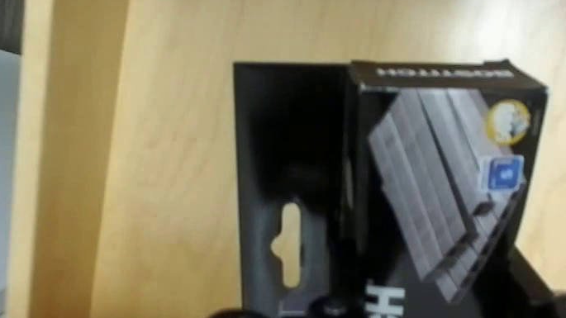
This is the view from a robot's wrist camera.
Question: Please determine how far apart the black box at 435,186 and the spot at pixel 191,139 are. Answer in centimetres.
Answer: They're about 26.0 centimetres apart.

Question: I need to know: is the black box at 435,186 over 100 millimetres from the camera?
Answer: yes

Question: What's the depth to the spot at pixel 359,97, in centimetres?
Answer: About 12.4 centimetres.

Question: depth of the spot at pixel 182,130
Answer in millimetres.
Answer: Depth: 372 millimetres.

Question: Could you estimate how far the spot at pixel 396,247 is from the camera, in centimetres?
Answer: The spot at pixel 396,247 sits about 13.4 centimetres away.

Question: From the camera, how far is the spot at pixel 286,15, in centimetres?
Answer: 34.4 centimetres, roughly.

